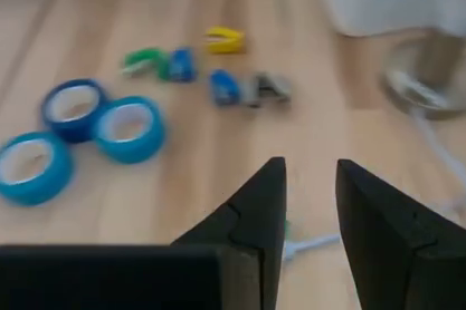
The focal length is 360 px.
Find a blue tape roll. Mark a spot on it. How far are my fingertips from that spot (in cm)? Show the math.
Where the fingertips would meet: pixel (313, 173), depth ≈ 10.9 cm
Blue tape roll: pixel (29, 171), depth ≈ 30.8 cm
Forward = object depth - fingertip depth = 30.8 - 10.9 = 19.9 cm
Right of the fingertips ≈ -22.3 cm
Down from the fingertips ≈ 3.3 cm
Straight-line distance = √(forward² + right² + down²) = √(19.9² + (-22.3)² + 3.3²) = 30.1 cm
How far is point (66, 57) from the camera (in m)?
0.414
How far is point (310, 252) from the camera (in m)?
0.282
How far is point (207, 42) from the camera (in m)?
0.420
